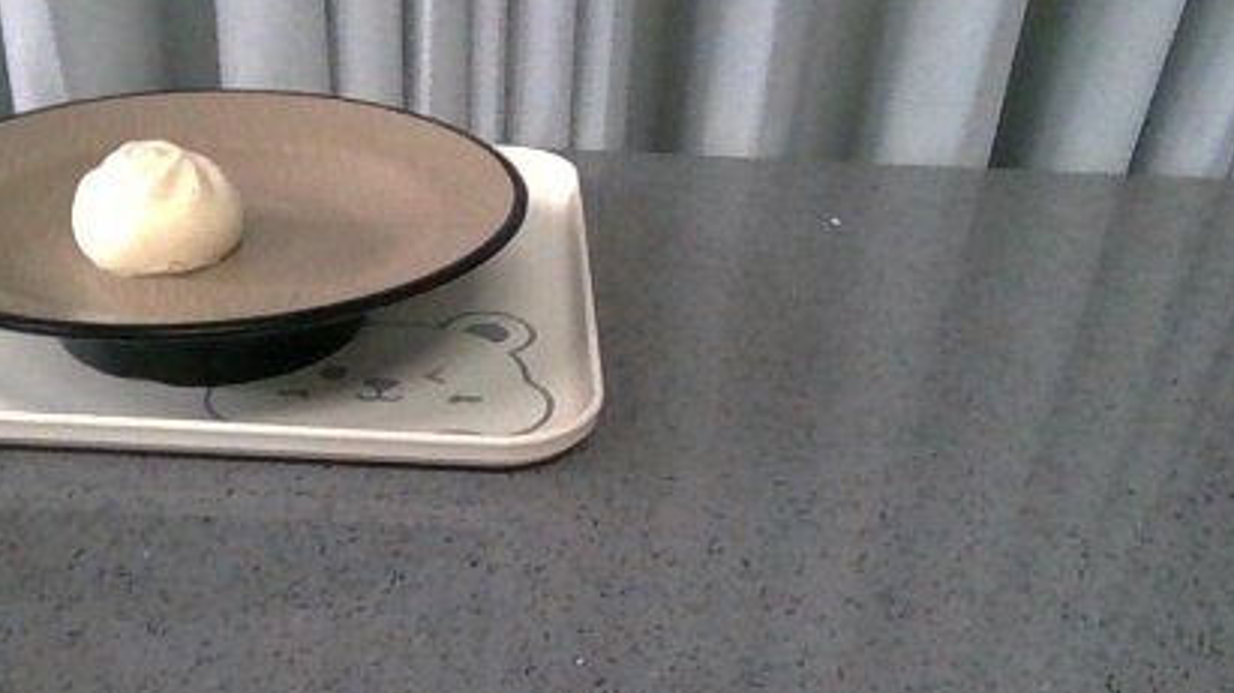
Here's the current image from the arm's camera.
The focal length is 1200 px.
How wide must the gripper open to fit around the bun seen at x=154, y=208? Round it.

6 cm

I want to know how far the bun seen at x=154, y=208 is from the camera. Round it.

41 cm

